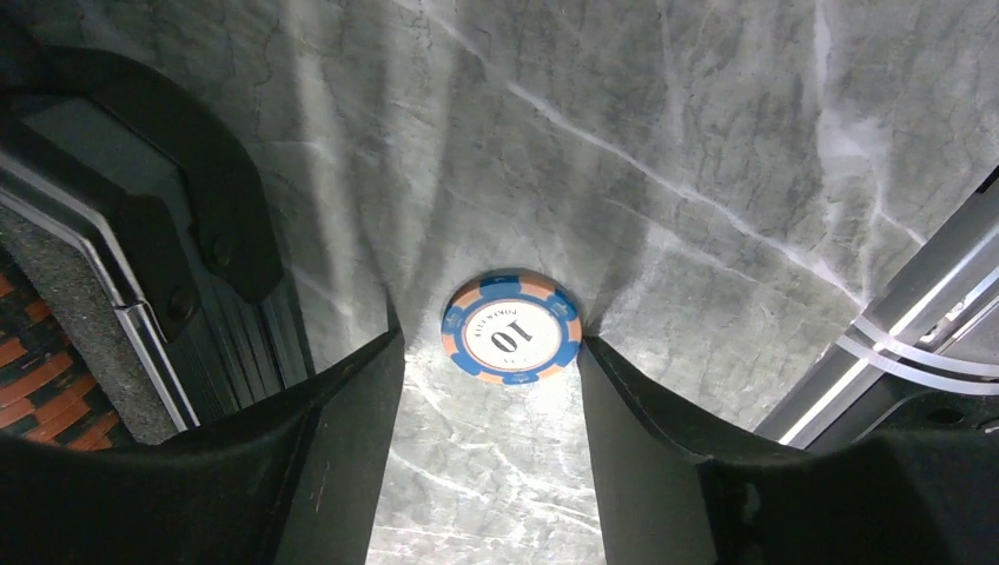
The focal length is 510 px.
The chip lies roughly 0.011 m from the fingertips.
